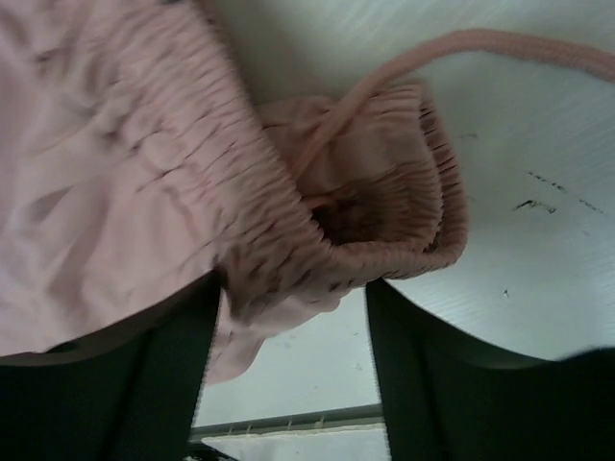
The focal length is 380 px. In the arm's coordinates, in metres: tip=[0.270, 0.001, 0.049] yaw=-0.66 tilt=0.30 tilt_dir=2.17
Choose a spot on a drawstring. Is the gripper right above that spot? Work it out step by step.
Drawstring: at (586, 58)
Where the gripper would land: (291, 278)
Offset right in the image ~ 0.076 m
Offset up in the image ~ 0.079 m
Image right, in the arm's axes = (cos(yaw), sin(yaw)) = (cos(-0.66), sin(-0.66)) = (0.790, -0.613)
Image up, in the arm's axes = (-sin(yaw), cos(yaw)) = (0.613, 0.790)
Move = offset right * image right + offset up * image up = 0.076 * (0.790, -0.613) + 0.079 * (0.613, 0.790) = (0.108, 0.016) m
New position = tip + move = (0.270, 0.001) + (0.108, 0.016) = (0.378, 0.017) m
Distance to move = sqrt(0.108**2 + 0.016**2) = 0.109 m
Lined up (within 0.02 m)? 0.109 >= 0.02, so no
